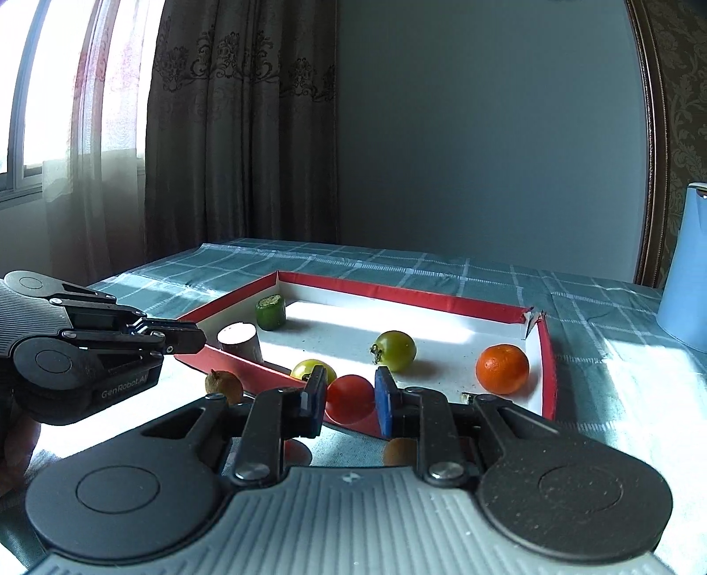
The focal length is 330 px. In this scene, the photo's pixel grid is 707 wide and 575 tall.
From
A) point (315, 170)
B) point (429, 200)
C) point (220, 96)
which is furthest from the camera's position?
point (315, 170)

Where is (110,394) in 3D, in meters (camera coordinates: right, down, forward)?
(-0.104, 0.044, 0.112)

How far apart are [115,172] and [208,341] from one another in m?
0.80

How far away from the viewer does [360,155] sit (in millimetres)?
1302

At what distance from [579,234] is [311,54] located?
1.23 meters

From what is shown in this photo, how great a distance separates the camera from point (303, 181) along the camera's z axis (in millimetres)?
1275

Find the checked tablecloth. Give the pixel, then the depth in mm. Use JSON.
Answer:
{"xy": [628, 354], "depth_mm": 268}

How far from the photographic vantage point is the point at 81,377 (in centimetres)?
10.1

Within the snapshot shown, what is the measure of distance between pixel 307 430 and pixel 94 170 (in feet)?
3.23

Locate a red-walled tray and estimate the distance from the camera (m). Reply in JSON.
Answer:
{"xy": [549, 354], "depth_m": 0.226}

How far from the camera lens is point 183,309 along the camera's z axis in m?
0.39

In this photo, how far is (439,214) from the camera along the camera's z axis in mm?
1179

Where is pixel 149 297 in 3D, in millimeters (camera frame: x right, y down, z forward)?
(-290, 4, 416)

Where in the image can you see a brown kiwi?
[224,385]

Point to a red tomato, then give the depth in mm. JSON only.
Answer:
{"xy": [349, 397], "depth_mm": 128}

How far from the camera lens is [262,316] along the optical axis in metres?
0.33

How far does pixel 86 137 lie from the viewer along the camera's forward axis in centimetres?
62.9

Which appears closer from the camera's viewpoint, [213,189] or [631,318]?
[631,318]

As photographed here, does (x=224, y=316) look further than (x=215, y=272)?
No

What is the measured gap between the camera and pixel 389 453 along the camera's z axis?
0.526ft

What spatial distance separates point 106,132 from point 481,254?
4.282ft
